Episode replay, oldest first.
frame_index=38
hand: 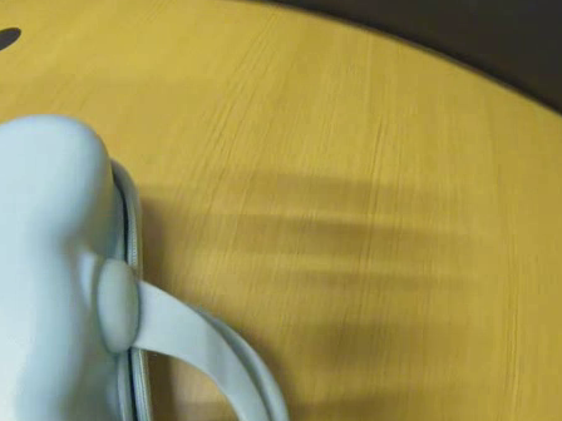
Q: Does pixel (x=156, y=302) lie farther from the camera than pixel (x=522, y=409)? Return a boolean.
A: False
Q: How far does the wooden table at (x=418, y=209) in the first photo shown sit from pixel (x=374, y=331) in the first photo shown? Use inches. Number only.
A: 4.6
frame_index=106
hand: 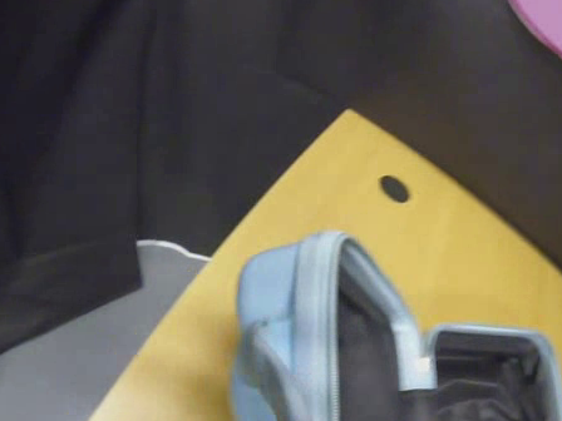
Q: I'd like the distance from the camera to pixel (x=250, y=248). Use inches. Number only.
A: 17.0
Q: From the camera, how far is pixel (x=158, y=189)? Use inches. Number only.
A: 37.1
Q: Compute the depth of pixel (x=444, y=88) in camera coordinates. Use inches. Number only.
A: 21.8
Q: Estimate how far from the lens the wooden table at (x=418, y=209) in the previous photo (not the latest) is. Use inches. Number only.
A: 11.7
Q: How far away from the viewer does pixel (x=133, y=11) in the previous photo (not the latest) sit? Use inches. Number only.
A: 14.1
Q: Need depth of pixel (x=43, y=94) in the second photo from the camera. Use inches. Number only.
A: 20.0
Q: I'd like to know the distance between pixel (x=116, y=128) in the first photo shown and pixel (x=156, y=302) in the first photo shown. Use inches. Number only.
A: 7.7
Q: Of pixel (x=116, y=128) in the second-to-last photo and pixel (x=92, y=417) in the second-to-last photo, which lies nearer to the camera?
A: pixel (x=92, y=417) in the second-to-last photo
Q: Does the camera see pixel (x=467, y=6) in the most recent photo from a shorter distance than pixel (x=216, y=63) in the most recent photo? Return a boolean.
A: True
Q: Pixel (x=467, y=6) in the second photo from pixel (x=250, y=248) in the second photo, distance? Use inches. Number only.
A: 18.3
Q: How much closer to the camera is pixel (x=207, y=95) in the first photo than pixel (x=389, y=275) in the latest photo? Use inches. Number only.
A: 6.6
